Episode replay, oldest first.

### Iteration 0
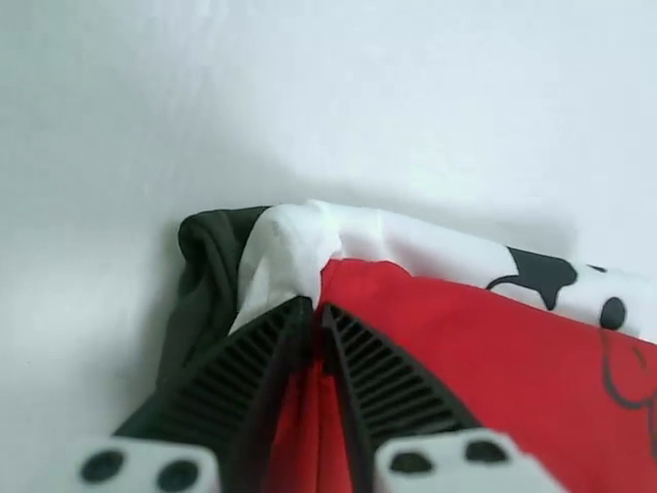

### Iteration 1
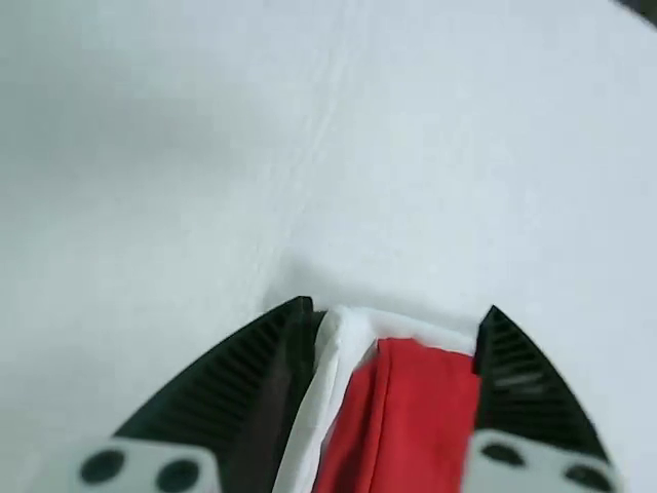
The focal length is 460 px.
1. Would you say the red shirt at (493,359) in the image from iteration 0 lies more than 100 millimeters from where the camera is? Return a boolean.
True
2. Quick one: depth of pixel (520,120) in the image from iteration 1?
Approximately 253 millimeters.
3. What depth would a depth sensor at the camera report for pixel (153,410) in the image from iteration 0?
Roughly 87 millimeters from the viewpoint.
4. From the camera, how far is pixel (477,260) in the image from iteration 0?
The camera is 149 millimeters from pixel (477,260) in the image from iteration 0.
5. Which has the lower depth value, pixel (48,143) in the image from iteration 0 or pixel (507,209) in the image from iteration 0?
Going with pixel (48,143) in the image from iteration 0.
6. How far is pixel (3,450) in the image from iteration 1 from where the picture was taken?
It's about 186 millimeters away.
